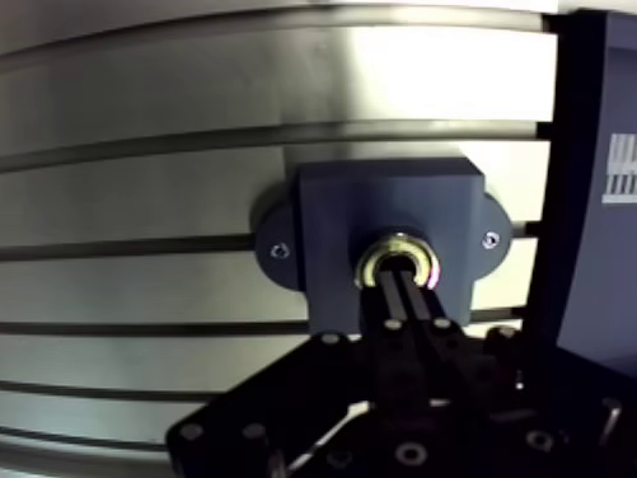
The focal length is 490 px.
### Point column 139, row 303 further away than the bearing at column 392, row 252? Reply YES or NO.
YES.

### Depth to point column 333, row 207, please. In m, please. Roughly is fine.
0.19 m.

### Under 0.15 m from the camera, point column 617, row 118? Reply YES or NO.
NO.

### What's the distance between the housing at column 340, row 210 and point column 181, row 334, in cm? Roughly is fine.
12 cm.

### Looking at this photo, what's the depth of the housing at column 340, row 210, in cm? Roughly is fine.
19 cm.

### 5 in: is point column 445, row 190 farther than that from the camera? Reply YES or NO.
YES.

